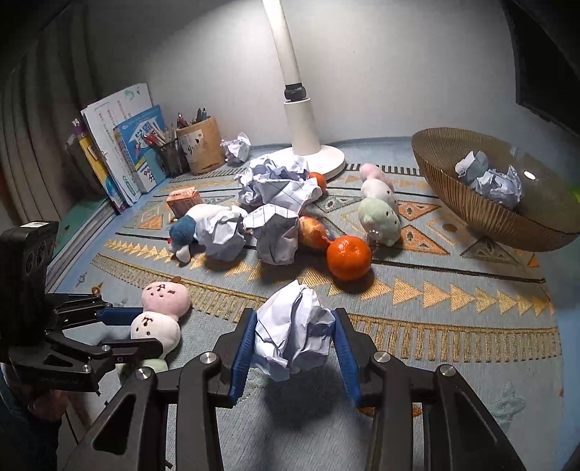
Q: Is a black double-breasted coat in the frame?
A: No
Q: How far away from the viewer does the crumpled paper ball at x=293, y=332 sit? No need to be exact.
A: I'd say 10 cm.
